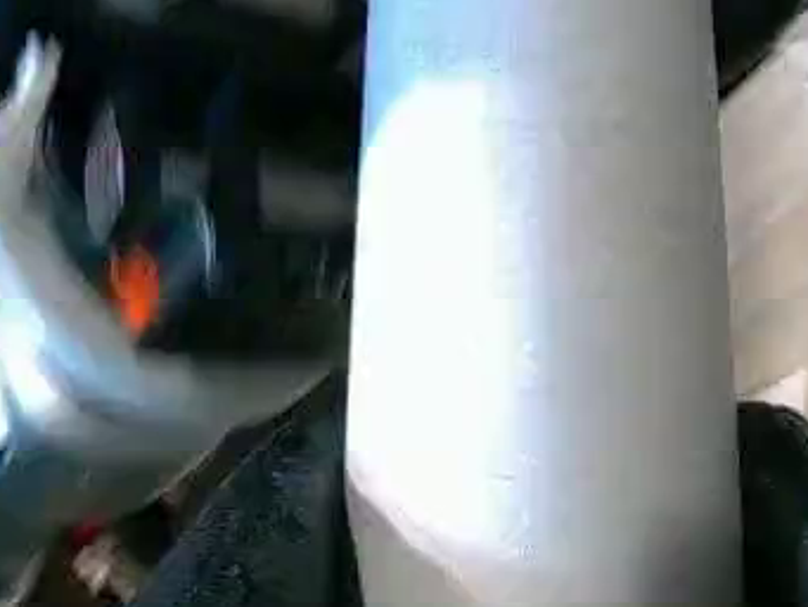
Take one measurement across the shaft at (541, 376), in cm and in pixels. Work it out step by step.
Real size ≈ 3.7 cm
Edge pixels: (350, 386), (731, 368)
Size in the image = √((731 − 350)² + (386 − 368)²) = 381 px
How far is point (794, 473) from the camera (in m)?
0.084
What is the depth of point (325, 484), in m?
0.086
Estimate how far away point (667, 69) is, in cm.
9.1
